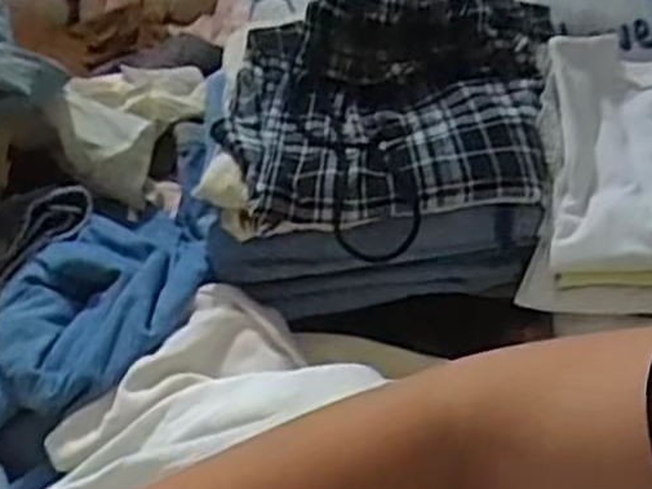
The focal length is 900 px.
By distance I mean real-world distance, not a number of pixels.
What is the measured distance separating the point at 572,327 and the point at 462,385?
0.36 metres

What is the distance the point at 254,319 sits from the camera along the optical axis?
2.048 ft

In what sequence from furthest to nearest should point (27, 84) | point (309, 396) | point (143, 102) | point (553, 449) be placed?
point (143, 102) → point (27, 84) → point (309, 396) → point (553, 449)

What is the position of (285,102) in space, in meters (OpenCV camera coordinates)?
(-0.031, -0.110, 0.693)

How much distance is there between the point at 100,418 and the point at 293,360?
13.3 cm

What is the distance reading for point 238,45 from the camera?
2.491 ft

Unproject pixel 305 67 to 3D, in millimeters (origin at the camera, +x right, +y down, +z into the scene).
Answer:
(-16, -139, 706)

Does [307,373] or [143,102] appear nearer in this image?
[307,373]

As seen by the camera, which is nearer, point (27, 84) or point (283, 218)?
point (283, 218)

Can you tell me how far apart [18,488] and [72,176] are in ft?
1.11

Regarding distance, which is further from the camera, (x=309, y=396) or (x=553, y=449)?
(x=309, y=396)

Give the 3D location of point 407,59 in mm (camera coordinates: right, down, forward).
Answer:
(62, -141, 684)

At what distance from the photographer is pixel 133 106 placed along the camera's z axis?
85.6cm

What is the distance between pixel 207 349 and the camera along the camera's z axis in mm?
609

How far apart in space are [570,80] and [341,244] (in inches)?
9.02

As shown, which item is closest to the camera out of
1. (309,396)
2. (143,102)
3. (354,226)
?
(309,396)

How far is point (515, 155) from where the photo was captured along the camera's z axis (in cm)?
63.1

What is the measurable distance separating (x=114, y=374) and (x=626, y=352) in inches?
14.63

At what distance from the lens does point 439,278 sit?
2.202 feet

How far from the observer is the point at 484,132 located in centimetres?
64.3

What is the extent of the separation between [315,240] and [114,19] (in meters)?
0.65

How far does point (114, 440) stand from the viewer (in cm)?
56.3

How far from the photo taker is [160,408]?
0.57 metres
